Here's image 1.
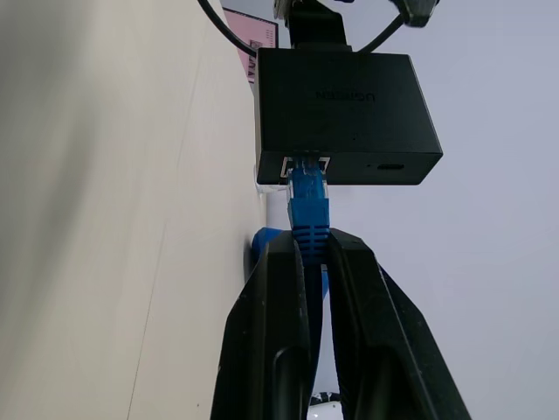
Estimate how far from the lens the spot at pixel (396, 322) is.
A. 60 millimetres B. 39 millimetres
A.

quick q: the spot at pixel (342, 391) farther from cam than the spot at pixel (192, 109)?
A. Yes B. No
B.

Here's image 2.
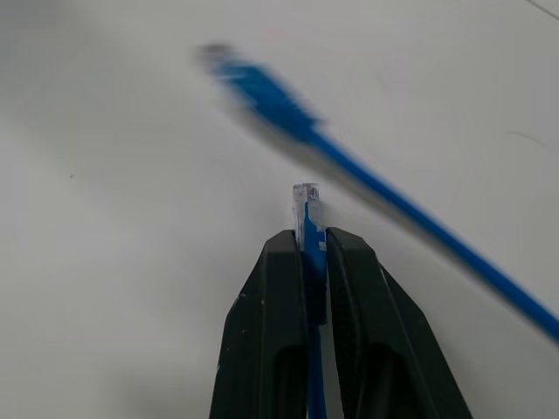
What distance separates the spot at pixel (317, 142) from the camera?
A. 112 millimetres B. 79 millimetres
A.

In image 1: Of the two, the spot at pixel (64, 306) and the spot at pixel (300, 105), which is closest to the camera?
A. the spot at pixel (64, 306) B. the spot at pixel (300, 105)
B.

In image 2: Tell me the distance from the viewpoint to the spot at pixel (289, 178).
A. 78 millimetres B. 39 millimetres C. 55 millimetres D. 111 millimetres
D.

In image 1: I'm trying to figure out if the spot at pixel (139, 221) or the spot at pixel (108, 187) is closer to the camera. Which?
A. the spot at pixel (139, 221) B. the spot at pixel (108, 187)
B.

